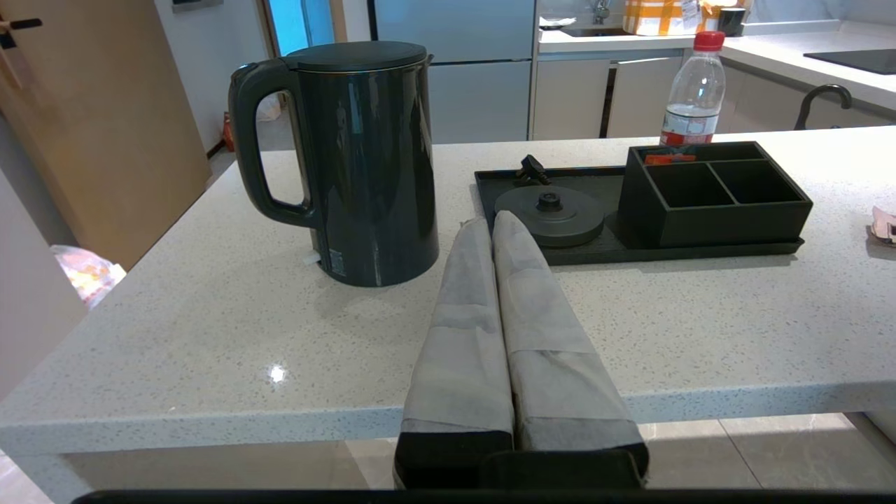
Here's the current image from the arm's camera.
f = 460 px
Prompt: For reaching the black kettle, does the kettle tray at pixel 587,253 go up or down in the picture?
Response: up

Prompt: In image coordinates, is the black kettle located right or left of the kettle tray at pixel 587,253?
Response: left

Prompt: Is the black kettle too wide for gripper fingers that max out at 300 millimetres?
Response: no

